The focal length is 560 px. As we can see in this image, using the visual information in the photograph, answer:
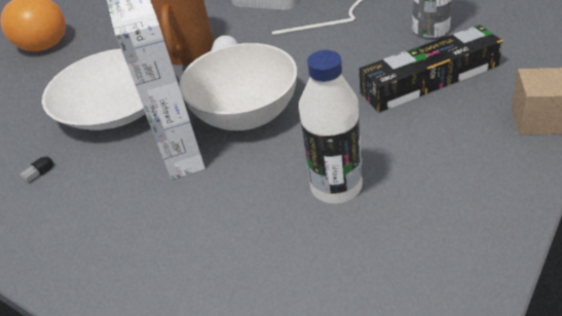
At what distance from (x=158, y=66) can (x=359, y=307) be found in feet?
0.94

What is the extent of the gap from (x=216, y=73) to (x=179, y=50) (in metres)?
0.08

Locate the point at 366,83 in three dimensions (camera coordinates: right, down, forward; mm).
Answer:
(103, -90, 668)

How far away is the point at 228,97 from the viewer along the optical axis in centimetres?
71.8

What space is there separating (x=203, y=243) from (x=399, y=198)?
200 millimetres

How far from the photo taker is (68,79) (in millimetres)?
751

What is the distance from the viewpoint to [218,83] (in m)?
0.72

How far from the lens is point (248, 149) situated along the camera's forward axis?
653 millimetres

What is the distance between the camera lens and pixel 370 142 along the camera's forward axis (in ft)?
2.08

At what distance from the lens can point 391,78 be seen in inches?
25.49

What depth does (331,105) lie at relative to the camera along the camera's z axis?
49.4cm

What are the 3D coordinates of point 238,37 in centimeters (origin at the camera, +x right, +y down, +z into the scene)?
(-6.1, -17.7, 82.9)

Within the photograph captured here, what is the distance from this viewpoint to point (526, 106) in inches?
22.83

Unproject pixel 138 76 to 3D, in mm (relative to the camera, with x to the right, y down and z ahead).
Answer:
(-132, -76, 537)

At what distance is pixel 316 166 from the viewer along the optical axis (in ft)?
1.79
